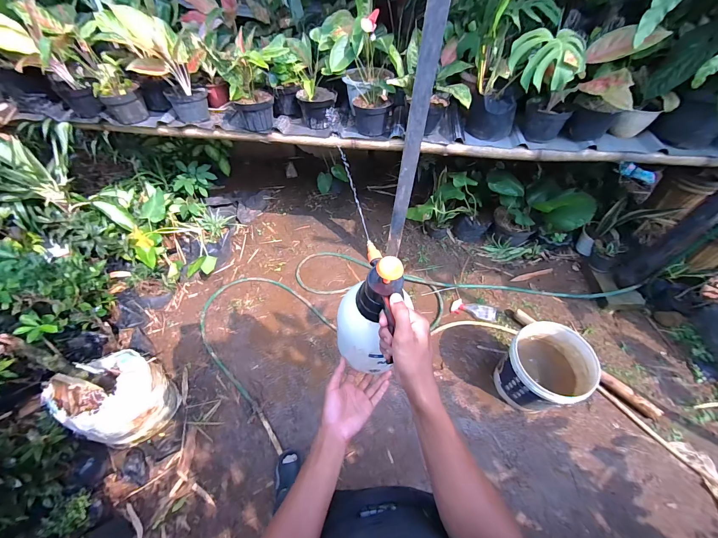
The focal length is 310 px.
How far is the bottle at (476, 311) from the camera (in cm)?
182.2
